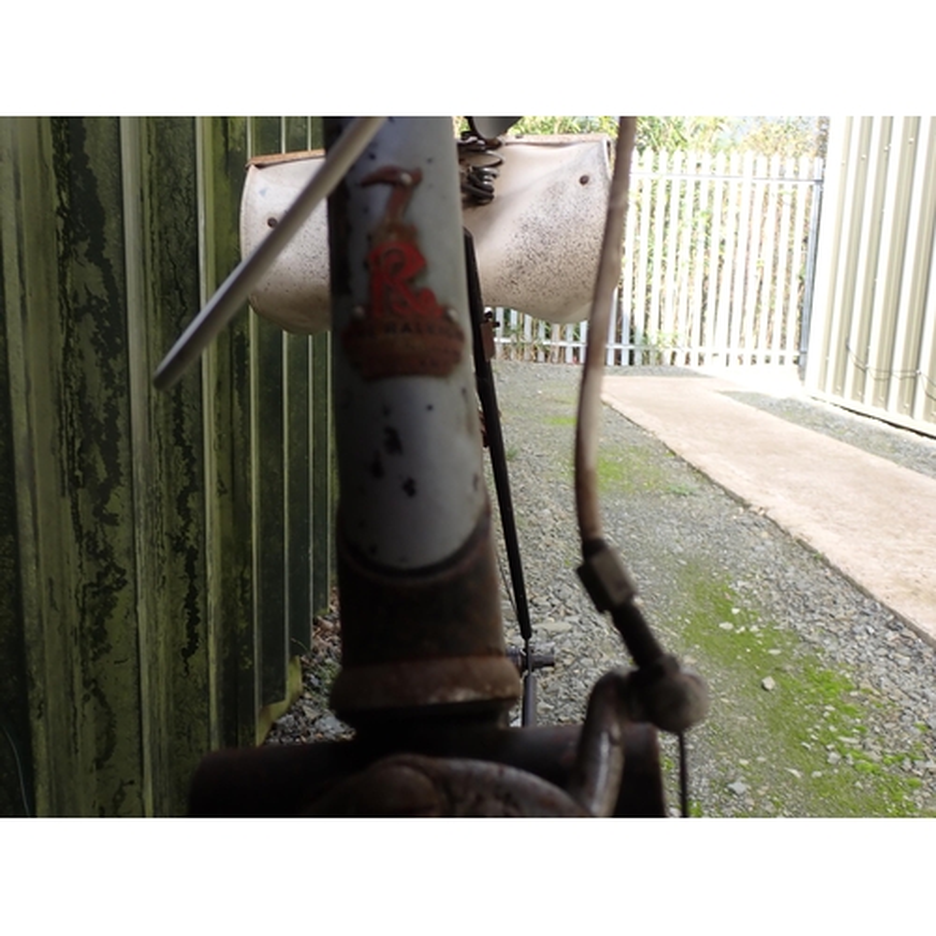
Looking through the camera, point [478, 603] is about 54.7 cm away.
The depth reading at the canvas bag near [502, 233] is 112.1 cm.
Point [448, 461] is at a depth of 54.6 cm.
